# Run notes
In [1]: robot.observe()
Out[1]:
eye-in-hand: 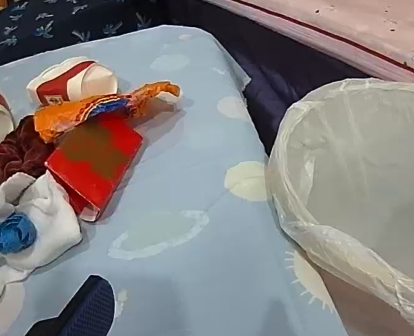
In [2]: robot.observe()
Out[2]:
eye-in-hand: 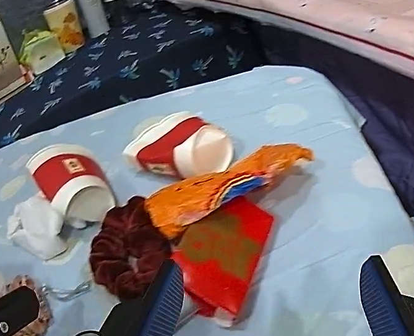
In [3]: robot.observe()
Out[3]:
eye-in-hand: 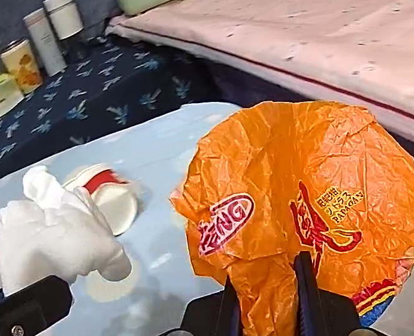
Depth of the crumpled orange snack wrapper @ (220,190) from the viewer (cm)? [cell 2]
It's 25.1 cm away.
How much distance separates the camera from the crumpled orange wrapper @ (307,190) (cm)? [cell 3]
Estimated at 11.6 cm.
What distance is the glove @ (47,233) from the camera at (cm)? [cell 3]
I'd estimate 15.1 cm.
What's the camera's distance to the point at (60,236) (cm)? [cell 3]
Close to 14.9 cm.
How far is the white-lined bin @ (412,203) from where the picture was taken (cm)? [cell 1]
The depth is 41.1 cm.
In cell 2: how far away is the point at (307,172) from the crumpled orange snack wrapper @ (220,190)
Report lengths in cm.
approx 10.8 cm
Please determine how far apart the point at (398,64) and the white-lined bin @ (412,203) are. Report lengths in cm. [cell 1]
Looks like 16.9 cm.
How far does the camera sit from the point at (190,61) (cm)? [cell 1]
44.8 cm.
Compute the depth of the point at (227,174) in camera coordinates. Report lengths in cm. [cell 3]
I'd say 12.0 cm.
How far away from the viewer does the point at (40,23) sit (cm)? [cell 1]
It's about 72.5 cm away.
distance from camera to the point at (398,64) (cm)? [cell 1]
36.4 cm, roughly.
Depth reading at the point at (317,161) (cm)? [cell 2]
It's 33.0 cm away.
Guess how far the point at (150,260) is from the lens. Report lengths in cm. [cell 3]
The depth is 32.0 cm.
